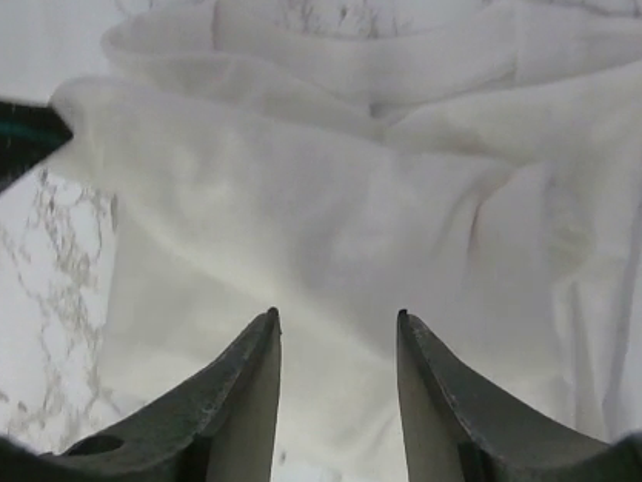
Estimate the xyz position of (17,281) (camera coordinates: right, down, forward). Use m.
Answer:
(-0.186, 0.025, 0.375)

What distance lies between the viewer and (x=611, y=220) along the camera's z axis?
217 millimetres

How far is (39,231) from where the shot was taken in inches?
14.23

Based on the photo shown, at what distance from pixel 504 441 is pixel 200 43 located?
0.258m

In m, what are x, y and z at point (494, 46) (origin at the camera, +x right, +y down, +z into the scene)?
(0.068, -0.076, 0.234)

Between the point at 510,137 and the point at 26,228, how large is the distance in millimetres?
287

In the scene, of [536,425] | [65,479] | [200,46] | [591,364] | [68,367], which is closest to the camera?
[65,479]

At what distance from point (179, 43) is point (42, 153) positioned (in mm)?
118

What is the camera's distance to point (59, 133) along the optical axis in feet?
0.659

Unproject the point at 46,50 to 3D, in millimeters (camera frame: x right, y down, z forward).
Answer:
(-153, -107, 341)

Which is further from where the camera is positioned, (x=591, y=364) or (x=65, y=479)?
(x=591, y=364)

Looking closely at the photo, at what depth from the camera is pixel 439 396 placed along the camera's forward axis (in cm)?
9.2

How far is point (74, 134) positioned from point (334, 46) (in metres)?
0.117

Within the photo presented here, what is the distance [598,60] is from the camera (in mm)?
218

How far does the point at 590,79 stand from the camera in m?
0.212

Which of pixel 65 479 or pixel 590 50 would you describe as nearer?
pixel 65 479

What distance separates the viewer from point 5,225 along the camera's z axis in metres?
0.374

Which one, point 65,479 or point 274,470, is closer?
point 65,479

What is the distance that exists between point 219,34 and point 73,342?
0.653 feet

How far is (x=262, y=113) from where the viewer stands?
0.271m

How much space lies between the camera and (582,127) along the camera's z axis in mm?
216

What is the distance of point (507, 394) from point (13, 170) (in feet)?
0.538

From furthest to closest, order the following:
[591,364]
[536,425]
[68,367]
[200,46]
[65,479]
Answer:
[68,367]
[200,46]
[591,364]
[536,425]
[65,479]
